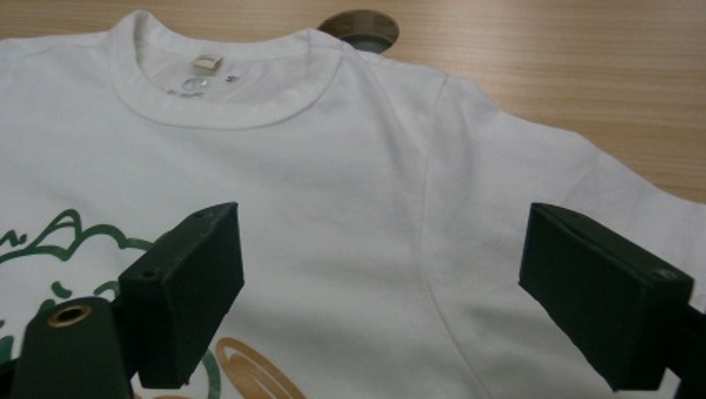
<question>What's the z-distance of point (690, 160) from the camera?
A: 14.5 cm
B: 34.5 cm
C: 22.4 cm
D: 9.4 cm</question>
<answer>A</answer>
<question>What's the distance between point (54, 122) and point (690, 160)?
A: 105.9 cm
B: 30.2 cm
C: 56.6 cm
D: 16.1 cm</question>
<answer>B</answer>
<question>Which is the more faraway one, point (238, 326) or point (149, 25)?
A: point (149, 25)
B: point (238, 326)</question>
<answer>A</answer>
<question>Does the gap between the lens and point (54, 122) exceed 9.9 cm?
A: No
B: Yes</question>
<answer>B</answer>
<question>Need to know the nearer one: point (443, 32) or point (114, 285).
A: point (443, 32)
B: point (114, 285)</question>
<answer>B</answer>
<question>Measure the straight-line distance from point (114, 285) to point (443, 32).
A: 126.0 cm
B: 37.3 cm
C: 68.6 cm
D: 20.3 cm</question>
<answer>D</answer>
